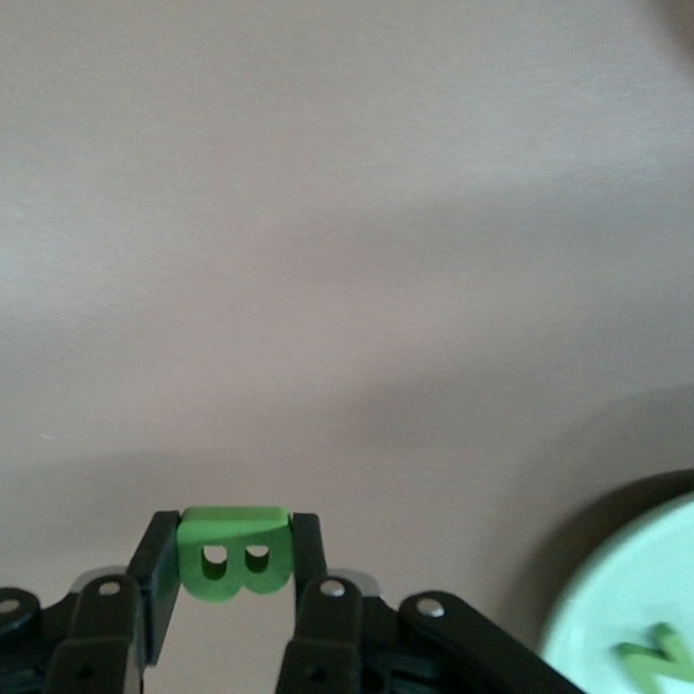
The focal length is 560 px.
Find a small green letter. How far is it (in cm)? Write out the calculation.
Position in the image: (253, 535)
Opposite edges: (235, 508), (235, 593)
Apparent size = 593 − 508 = 85 px
True size ≈ 2.3 cm
Distance = focal length × true size / apparent size = 560 × 2.3 / 85 = 15.2 cm
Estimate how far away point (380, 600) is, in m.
0.12
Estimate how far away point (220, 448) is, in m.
0.26
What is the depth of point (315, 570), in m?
0.13
